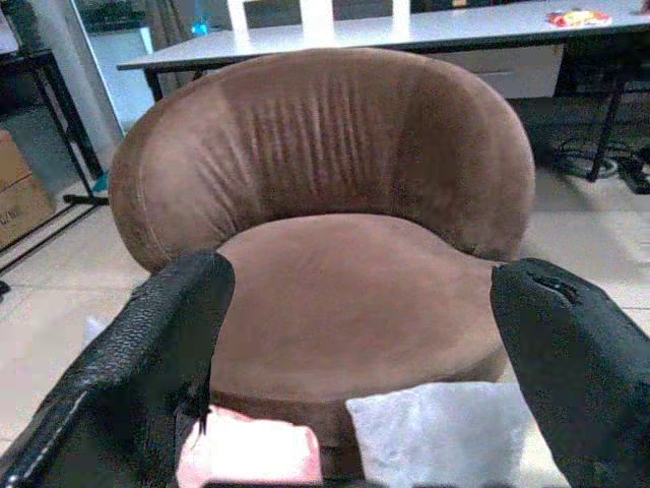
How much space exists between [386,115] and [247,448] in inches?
27.70

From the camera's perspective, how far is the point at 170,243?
85.0 centimetres

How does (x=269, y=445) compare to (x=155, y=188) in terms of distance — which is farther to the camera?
(x=155, y=188)

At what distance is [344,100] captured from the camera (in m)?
0.933

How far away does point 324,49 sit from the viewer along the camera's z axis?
0.971 m

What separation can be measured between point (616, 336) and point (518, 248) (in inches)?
31.80

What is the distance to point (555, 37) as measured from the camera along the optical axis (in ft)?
3.151

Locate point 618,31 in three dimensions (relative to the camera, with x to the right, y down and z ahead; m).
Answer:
(0.656, -0.478, 0.938)

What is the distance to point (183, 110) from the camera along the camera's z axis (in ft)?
2.946

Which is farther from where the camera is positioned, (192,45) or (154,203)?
(192,45)

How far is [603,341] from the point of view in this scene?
0.219 ft

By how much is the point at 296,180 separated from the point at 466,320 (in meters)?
0.504

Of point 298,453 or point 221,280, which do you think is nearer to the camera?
point 221,280

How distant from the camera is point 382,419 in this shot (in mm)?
580

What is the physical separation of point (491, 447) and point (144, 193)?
73.6cm

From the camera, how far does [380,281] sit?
0.753 metres

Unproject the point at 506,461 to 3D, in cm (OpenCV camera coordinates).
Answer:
(24.5, 30.2, 56.7)

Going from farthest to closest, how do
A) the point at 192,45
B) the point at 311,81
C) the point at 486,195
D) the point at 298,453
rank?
the point at 192,45 → the point at 311,81 → the point at 486,195 → the point at 298,453

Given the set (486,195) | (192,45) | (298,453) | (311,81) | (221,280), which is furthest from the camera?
(192,45)

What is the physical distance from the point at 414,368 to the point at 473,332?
0.406ft

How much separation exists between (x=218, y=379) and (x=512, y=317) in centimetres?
64.0

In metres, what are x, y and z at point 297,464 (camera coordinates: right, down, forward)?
(-0.044, 0.310, 0.576)

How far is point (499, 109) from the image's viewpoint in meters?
0.784
